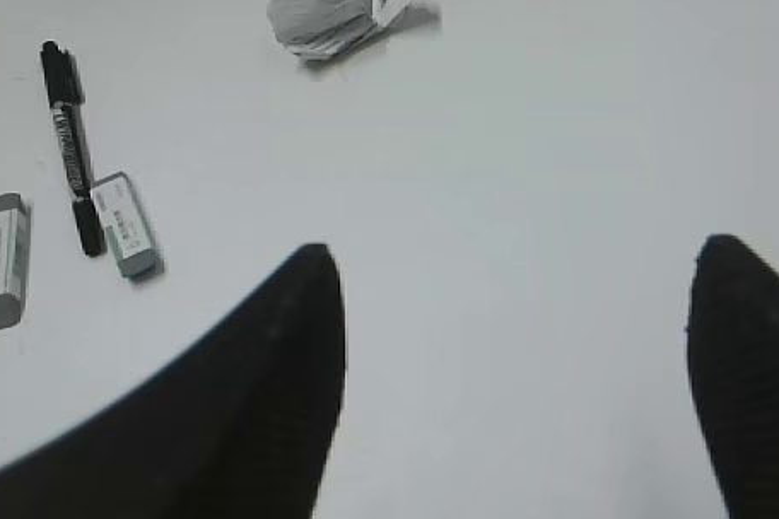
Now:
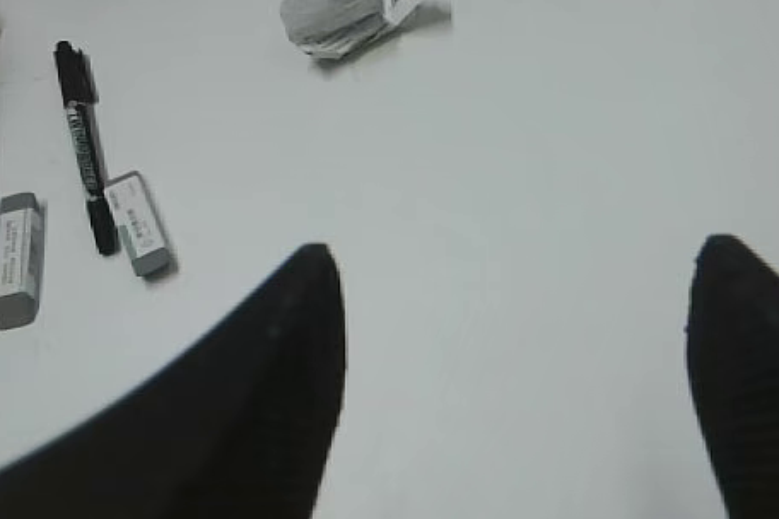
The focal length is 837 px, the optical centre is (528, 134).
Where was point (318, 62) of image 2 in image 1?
[306, 63]
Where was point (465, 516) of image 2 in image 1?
[453, 516]
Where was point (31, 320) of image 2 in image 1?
[16, 321]
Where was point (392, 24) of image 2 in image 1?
[380, 25]
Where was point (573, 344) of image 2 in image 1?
[560, 344]
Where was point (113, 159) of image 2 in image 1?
[98, 160]
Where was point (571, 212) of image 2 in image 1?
[559, 213]
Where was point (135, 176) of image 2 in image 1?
[122, 177]
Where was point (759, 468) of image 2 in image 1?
on the gripper
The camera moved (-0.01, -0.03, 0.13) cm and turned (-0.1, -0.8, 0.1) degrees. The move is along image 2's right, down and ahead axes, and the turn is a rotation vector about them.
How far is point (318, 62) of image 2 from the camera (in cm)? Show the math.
Same point in image 1: (306, 63)
Lens distortion: small
Corrected for the turn = (306, 63) rotated by (0.1, 0.8, -0.1) degrees = (318, 62)
Parallax in x = 318 - 318 = 0 px, too small to triangulate
Estimated depth ≈ 42.9 cm
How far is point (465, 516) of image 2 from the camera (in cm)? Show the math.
Same point in image 1: (453, 516)
Lens distortion: small
Corrected for the turn = (453, 516) rotated by (0.1, 0.8, -0.1) degrees = (465, 514)
Parallax in y = 514 - 516 = -2 px, too small to triangulate
Estimated depth ≈ 30.0 cm
